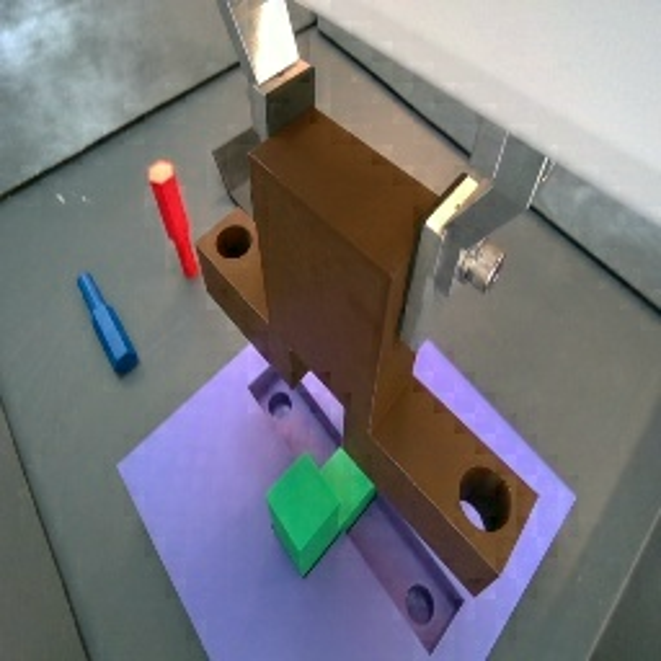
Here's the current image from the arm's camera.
**Question:** Depth estimate for the point at (404, 574), please. Roughly is fine. Reply in plain English.
**Answer:** The distance between the lens and the point at (404, 574) is 28 centimeters.

**Question:** Depth estimate for the point at (187, 303), please. Roughly is fine. Reply in plain English.
**Answer:** The distance between the lens and the point at (187, 303) is 42 centimeters.

**Question:** Depth estimate for the point at (466, 32), please. Roughly is fine. Reply in plain English.
**Answer:** The distance between the lens and the point at (466, 32) is 6 centimeters.

**Question:** Depth estimate for the point at (151, 344), please. Roughly is fine. Reply in plain English.
**Answer:** The distance between the lens and the point at (151, 344) is 39 centimeters.

**Question:** Depth estimate for the point at (574, 259), please. Roughly is fine. Reply in plain English.
**Answer:** The distance between the lens and the point at (574, 259) is 44 centimeters.

